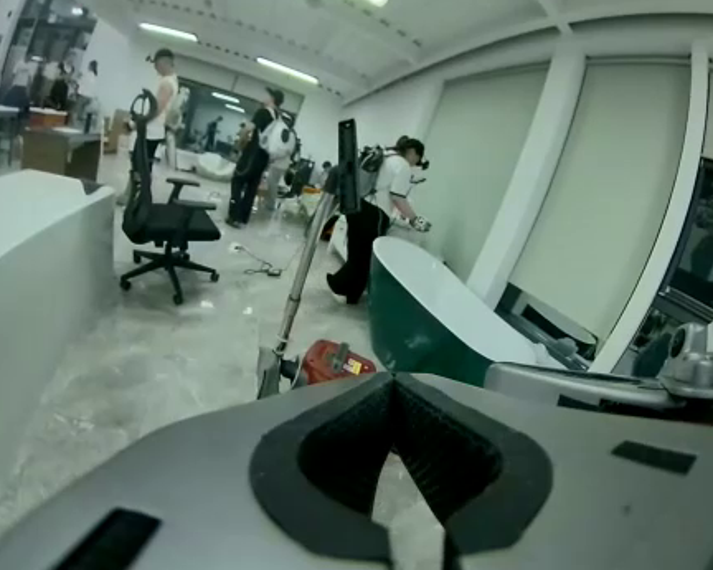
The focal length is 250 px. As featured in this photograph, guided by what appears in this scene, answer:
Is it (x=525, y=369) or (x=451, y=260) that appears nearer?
(x=525, y=369)

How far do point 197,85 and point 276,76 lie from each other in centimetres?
172.2

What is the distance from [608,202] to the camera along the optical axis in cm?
98.0

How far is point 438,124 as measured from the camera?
243.5cm

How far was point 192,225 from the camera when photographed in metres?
1.300

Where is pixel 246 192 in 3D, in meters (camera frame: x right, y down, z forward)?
(-1.311, -1.047, 2.721)

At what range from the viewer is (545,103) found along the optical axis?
115.2cm

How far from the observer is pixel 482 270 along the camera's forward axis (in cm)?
163.0

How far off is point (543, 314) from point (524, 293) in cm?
25.5

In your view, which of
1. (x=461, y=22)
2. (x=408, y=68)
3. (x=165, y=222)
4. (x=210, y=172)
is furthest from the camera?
(x=210, y=172)

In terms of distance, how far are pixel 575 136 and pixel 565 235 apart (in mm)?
719

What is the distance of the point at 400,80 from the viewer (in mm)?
3053

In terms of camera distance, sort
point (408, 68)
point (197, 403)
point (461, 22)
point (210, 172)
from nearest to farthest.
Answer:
point (197, 403) < point (461, 22) < point (408, 68) < point (210, 172)

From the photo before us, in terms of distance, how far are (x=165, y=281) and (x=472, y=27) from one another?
3.420 meters

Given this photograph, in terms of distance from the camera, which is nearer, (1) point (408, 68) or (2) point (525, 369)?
(2) point (525, 369)

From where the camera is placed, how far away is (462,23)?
1501mm

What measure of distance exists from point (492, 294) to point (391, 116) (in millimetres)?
2998

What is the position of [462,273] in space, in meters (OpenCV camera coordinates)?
(0.900, -0.085, 1.997)

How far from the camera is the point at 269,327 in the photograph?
152.6 centimetres

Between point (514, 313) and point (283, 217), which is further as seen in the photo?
point (283, 217)

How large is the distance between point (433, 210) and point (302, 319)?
1.665m

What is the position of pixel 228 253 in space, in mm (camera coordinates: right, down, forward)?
(-1154, -258, 2148)

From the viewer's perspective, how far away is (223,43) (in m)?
3.170
